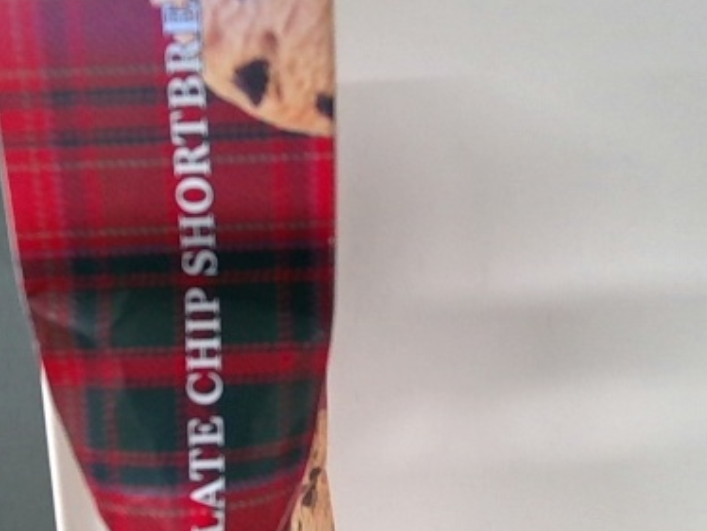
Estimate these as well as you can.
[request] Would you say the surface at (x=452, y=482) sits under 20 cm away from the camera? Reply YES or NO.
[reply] NO
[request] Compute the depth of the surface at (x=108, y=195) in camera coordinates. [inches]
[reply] 2.8
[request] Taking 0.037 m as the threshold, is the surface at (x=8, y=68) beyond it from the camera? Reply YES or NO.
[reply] YES
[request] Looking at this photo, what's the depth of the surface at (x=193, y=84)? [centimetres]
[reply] 7.1
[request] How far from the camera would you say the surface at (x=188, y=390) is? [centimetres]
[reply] 7.5
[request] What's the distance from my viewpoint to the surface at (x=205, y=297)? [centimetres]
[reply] 7.5
